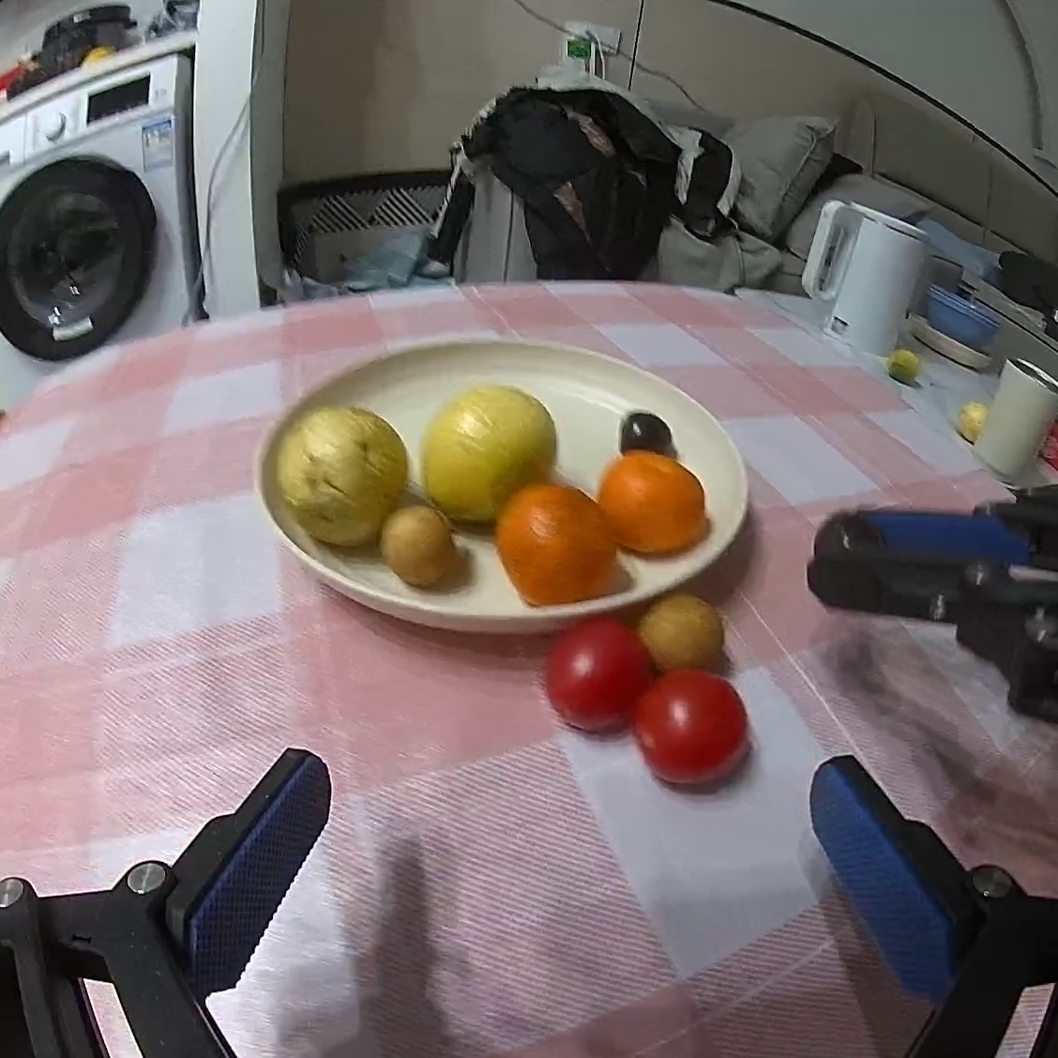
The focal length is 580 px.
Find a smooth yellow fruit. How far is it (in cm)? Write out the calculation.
Position in the image: (492, 442)
Endpoints: (428, 495), (542, 406)
Size in pixels = sqrt((542 - 428)^2 + (495 - 406)^2) = 145 px
True size ≈ 5.0 cm
Distance from the camera = focal length * true size / size in pixels = 580 * 5.0 / 145 = 20.0 cm
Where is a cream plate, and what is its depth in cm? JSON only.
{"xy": [586, 391], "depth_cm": 28.9}
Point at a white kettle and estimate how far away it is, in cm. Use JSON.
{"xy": [868, 260], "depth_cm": 67.3}
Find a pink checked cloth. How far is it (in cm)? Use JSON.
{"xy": [539, 979], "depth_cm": 11.3}
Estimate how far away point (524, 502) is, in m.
0.178
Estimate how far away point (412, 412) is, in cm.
26.5
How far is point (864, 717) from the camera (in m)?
0.177
